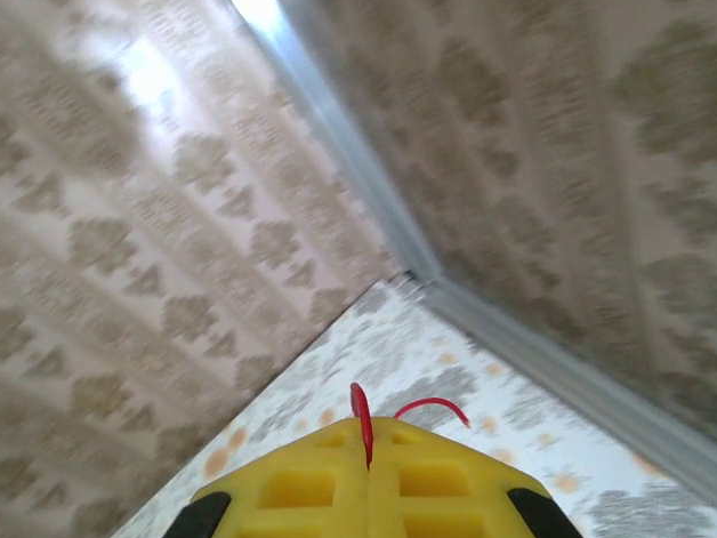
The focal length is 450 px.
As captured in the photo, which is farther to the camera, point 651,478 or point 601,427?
point 601,427

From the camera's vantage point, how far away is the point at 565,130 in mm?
256

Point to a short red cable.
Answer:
(361,409)

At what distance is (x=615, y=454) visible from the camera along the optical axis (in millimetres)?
371

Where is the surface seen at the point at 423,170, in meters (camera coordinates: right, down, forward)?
(0.067, -0.103, 0.466)

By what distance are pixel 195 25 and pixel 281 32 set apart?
86 millimetres

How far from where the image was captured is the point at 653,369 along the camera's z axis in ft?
1.219

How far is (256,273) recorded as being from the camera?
583 millimetres

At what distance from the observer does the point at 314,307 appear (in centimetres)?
64.6

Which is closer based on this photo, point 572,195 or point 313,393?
point 572,195

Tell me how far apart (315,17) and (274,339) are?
409 mm

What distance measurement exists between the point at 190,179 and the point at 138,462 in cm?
39.1

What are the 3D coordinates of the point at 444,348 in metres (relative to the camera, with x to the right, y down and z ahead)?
(0.103, 0.095, 0.532)

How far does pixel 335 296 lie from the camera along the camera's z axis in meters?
0.656

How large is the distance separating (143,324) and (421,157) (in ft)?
1.249

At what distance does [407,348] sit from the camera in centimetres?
56.2

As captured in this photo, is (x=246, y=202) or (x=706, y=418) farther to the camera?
(x=246, y=202)

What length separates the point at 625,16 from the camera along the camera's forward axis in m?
0.182
